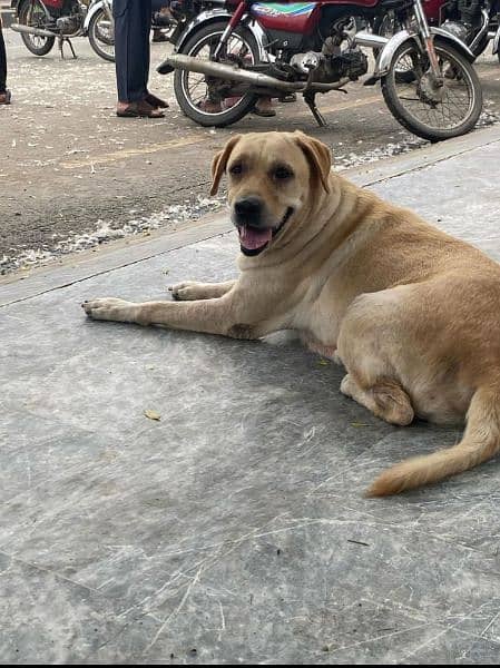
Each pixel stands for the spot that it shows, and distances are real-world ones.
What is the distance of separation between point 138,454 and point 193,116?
636 cm

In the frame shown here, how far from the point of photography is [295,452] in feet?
9.65

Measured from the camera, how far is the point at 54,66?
1328 cm

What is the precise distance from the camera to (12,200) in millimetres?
6293

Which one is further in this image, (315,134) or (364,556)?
(315,134)

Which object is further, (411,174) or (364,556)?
(411,174)

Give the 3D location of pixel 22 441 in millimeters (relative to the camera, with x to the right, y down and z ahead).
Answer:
(-704, 333, 3002)

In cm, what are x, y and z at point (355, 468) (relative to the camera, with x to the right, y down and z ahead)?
(31, 39, 284)

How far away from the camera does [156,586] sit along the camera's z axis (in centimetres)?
229

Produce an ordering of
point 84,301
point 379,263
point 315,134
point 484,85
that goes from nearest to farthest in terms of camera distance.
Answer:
point 379,263, point 84,301, point 315,134, point 484,85

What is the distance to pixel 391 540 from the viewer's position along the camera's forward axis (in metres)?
2.44

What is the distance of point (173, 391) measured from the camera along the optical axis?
11.1ft

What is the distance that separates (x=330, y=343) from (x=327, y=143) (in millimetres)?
4625

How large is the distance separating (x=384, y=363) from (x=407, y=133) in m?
5.67

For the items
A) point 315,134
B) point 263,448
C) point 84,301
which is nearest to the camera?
point 263,448

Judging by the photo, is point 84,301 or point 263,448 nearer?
point 263,448

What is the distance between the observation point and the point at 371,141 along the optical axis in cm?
806

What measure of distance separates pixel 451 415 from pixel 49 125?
6.62 m

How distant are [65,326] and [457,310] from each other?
1668mm

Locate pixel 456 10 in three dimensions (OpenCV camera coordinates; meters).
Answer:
(2.53, -3.97, 11.88)

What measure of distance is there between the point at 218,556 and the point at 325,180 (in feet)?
6.00

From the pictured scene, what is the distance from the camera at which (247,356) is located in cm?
372

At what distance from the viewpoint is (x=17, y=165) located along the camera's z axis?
286 inches
